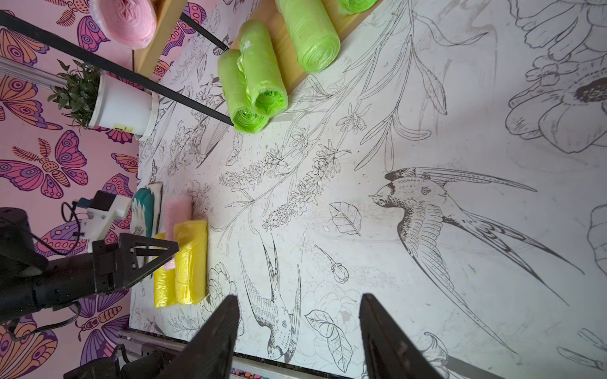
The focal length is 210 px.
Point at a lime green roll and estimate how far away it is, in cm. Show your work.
Pixel: (313, 33)
Endpoints: (290, 38), (331, 22)
Apparent size = √((331 - 290)² + (38 - 22)²) = 44 px
Real size ≈ 5.2 cm
Distance from the camera = focal length · real size / apparent size = 210 · 5.2 / 44 = 24.8 cm
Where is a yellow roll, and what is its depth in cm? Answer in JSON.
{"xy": [190, 231], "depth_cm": 40.0}
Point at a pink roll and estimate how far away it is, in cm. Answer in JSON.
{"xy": [125, 19], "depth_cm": 20.3}
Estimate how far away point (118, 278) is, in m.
0.285
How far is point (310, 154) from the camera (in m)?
0.294
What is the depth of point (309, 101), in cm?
30.8
